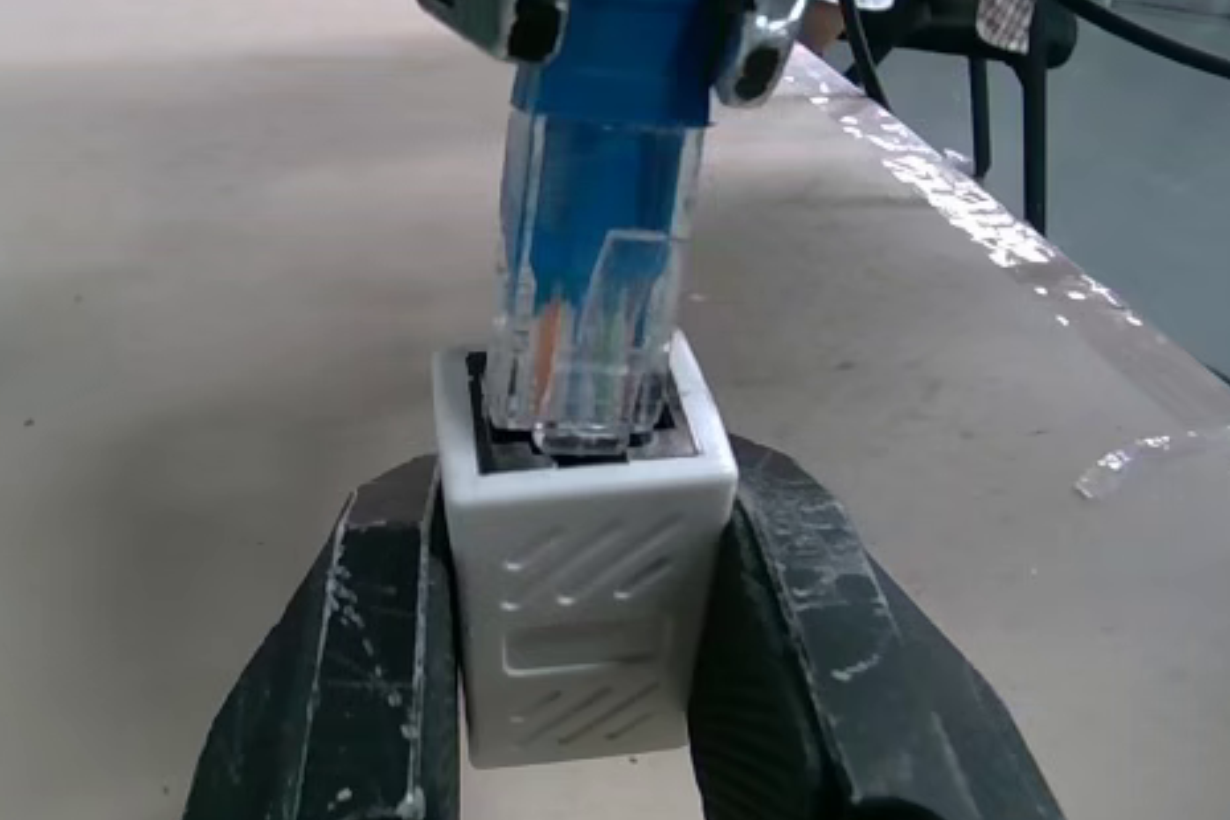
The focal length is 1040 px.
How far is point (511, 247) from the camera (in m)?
0.07
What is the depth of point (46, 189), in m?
0.26
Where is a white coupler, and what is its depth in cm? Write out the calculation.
Location: (585, 588)
Edges: (453, 561), (719, 538)
Size in the image = √((719 - 453)² + (561 - 538)²) = 267 px
Physical size ≈ 2.0 cm
Distance from the camera = focal length × physical size / size in the image = 1040 × 2.0 / 267 = 7.8 cm
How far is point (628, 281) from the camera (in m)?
0.07
